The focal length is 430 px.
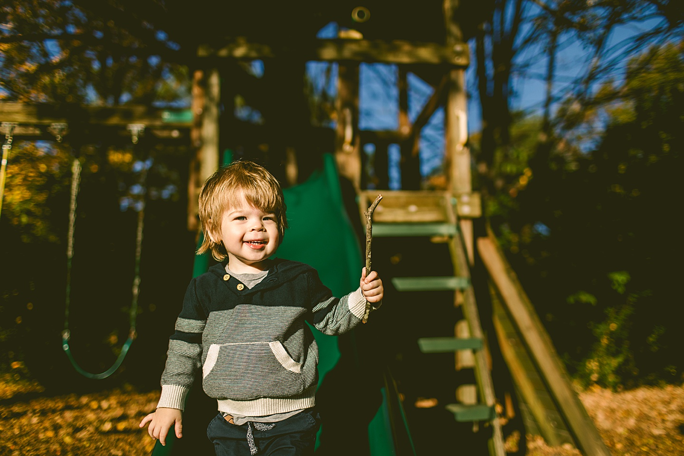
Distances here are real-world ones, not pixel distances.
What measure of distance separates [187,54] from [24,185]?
242 cm

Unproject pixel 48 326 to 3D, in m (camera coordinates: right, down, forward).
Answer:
(-3.10, 1.04, 4.50)

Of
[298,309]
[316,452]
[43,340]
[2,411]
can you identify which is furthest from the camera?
[43,340]

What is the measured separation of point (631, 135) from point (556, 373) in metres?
3.26

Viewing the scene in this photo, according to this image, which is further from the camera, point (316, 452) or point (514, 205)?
point (514, 205)

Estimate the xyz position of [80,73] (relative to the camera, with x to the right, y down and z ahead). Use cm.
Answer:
(-370, -218, 604)

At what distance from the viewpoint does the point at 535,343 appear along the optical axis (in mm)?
3330

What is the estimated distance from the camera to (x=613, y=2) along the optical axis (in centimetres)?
589

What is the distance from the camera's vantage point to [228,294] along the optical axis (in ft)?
5.16

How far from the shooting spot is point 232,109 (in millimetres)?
4977

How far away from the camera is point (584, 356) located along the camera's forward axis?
4922mm

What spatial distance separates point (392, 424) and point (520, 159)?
17.6 feet

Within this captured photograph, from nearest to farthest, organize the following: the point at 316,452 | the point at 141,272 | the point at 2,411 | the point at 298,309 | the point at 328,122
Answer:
the point at 298,309 < the point at 316,452 < the point at 2,411 < the point at 141,272 < the point at 328,122

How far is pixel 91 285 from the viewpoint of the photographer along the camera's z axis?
5.14m

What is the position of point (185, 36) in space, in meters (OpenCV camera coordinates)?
(-1.91, -2.34, 5.22)

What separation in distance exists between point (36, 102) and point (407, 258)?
4.56m

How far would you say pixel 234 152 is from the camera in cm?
377

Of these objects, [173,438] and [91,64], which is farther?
[91,64]

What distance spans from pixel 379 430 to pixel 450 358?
377 centimetres

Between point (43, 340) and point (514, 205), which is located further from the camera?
point (514, 205)

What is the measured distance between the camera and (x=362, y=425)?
2041 mm

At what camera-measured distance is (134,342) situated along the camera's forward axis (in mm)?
5195

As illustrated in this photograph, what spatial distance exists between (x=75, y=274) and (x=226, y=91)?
2.80 meters
